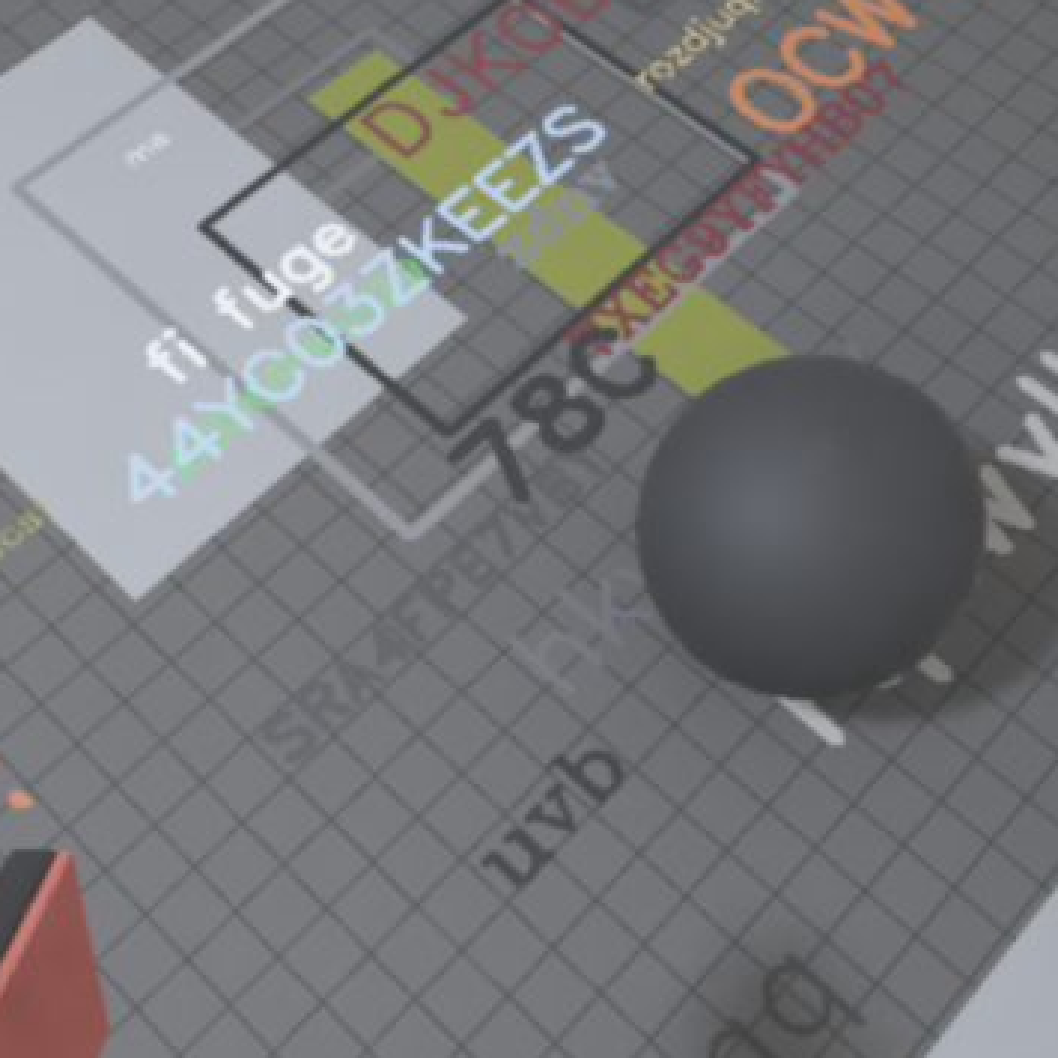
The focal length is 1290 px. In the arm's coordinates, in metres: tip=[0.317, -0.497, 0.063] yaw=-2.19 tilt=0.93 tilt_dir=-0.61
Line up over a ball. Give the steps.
Ball: pixel (812, 526)
Spot straight below the gripper: (616, 1053)
Gap right in the image ≈ 0.026 m
Gap up in the image ≈ 0.067 m
Image right, in the arm's axes = (cos(yaw), sin(yaw)) = (cos(-2.19), sin(-2.19)) = (-0.580, -0.814)
Image up, in the arm's axes = (-sin(yaw), cos(yaw)) = (0.814, -0.580)
Move = gap right × image right + gap up × image up = 0.026 × (-0.580, -0.814) + 0.067 × (0.814, -0.580) = (0.039, -0.060) m
Goal = tip + move = (0.317, -0.497) + (0.039, -0.060) = (0.356, -0.557) m
Distance to move = √(0.039² + (-0.060)²) = 0.072 m
Lined up to begin with (within 0.02 m)? 0.072 ≥ 0.02, so no
